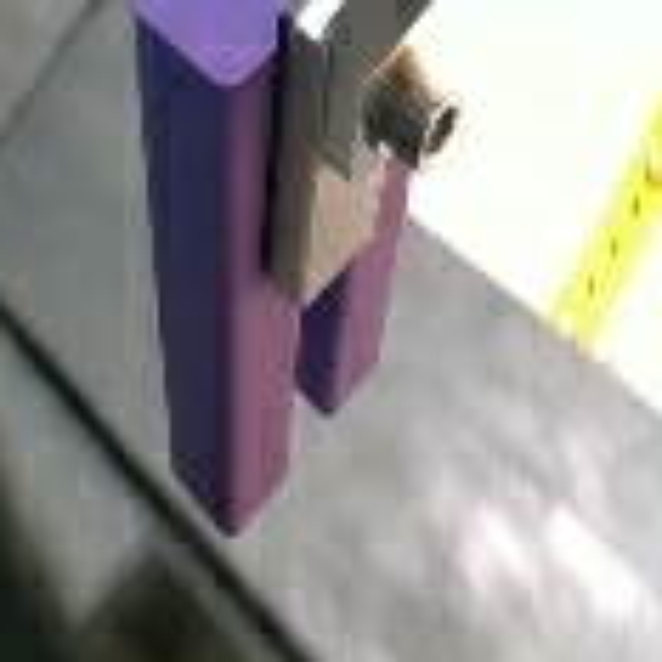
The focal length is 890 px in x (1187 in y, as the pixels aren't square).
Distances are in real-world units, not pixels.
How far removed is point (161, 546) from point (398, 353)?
141 millimetres

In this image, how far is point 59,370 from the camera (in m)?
0.39

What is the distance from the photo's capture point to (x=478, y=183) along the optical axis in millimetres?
571

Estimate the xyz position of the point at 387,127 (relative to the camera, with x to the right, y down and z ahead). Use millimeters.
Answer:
(7, -20, 120)

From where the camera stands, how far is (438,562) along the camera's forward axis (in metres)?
0.36

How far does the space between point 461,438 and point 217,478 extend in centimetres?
23.3

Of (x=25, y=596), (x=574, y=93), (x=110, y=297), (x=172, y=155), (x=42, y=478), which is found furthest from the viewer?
(x=574, y=93)

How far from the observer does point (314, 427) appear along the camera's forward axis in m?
0.39

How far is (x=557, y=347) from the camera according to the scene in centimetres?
44.1

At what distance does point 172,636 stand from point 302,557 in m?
0.08

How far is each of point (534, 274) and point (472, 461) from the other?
0.20 m

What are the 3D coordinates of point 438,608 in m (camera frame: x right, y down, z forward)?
(0.041, 0.080, 0.348)

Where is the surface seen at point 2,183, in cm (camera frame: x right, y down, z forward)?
(-17.6, -6.0, 46.0)

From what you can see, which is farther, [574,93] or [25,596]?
[574,93]

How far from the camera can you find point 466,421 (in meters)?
0.41

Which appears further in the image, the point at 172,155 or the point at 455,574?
the point at 455,574

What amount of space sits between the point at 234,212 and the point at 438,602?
0.24 m

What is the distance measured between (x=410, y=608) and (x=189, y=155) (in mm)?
243

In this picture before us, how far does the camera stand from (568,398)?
1.388ft

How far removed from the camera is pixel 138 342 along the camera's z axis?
406 millimetres

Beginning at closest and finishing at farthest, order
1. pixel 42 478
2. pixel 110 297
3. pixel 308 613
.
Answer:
pixel 42 478, pixel 308 613, pixel 110 297

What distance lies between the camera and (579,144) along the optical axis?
56.0cm

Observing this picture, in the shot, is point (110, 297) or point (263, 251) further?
point (110, 297)
